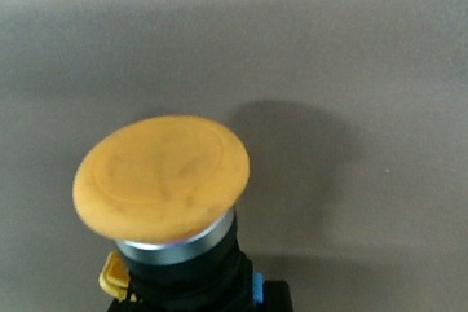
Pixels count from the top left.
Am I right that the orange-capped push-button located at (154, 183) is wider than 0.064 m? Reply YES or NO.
NO
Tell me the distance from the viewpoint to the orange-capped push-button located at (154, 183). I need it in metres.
0.111 m
